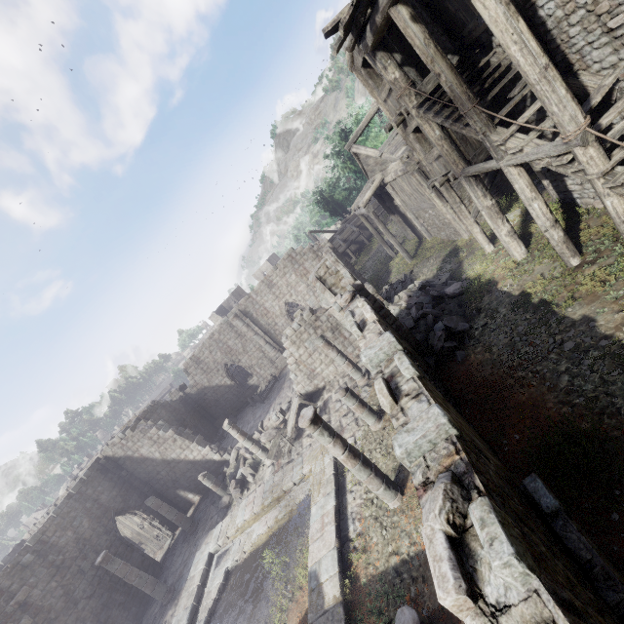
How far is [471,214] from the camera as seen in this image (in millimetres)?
13328

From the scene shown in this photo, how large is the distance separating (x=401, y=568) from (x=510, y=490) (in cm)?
538

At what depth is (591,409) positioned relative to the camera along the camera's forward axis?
6410mm

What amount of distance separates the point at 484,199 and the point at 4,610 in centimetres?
2521

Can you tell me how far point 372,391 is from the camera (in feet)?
47.3

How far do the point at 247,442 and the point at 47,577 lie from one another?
10.8 meters

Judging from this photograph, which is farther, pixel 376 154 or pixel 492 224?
pixel 376 154

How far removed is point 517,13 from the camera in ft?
18.5

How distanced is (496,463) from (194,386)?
1144 inches

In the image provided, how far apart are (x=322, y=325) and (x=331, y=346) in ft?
9.62

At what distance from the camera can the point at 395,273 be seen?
77.8 ft

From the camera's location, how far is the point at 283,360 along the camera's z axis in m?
28.1

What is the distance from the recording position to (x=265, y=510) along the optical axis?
1405cm

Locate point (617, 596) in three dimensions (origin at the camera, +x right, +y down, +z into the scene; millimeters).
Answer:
(3318, 3085, 3387)

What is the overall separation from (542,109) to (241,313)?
2307 cm

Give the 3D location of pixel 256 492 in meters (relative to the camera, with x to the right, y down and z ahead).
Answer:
(-2.67, 8.76, 15.12)

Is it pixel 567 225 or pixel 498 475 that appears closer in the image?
pixel 498 475

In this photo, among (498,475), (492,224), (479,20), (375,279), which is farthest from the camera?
(375,279)

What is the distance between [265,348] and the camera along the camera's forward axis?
92.5 feet

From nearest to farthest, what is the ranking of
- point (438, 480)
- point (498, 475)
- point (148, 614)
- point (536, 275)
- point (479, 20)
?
point (438, 480) < point (498, 475) < point (479, 20) < point (536, 275) < point (148, 614)

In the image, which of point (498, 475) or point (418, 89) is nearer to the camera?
point (498, 475)

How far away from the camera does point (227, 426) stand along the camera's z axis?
16.4 metres

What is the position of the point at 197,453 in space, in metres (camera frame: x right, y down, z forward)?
(-7.46, 9.24, 20.33)
